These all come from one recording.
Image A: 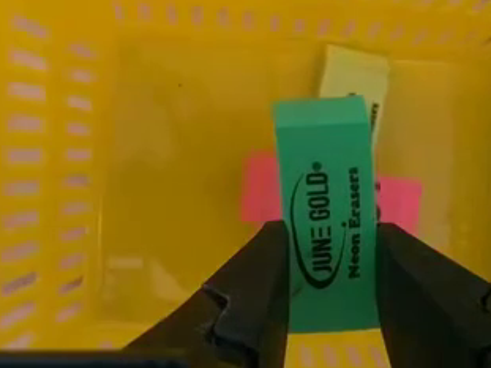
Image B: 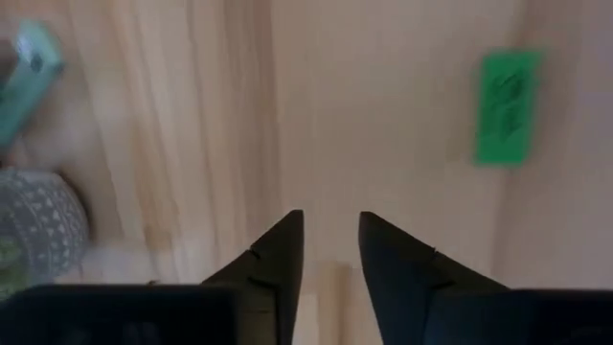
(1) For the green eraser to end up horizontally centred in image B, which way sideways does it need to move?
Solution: Left
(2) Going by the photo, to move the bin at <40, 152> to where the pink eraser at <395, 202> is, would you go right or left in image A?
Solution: Right
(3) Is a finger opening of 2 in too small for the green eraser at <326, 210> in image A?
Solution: No
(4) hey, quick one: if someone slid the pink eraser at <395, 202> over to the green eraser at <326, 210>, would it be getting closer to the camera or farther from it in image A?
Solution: Closer
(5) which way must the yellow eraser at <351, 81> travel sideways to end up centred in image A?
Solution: Left
